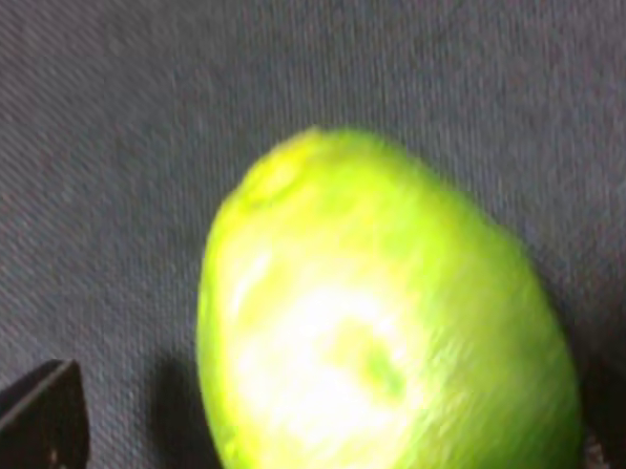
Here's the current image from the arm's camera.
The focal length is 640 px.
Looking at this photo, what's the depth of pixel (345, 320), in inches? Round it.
The camera is 4 in from pixel (345, 320).

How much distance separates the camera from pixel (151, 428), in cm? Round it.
Pixel (151, 428) sits about 15 cm away.

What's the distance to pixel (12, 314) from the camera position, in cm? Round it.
About 15 cm from the camera.

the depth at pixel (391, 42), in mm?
It's 151 mm away.

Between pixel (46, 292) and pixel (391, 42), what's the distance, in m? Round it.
0.10 m

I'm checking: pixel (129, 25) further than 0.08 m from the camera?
yep

